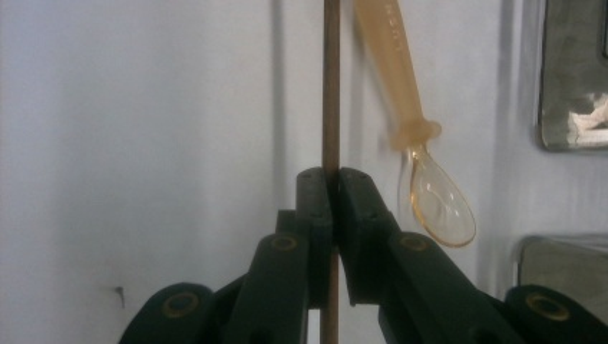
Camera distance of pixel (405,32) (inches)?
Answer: 5.9
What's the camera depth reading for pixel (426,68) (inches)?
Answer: 6.1
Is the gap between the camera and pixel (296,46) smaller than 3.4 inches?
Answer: No.
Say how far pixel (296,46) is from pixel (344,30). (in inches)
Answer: 1.0
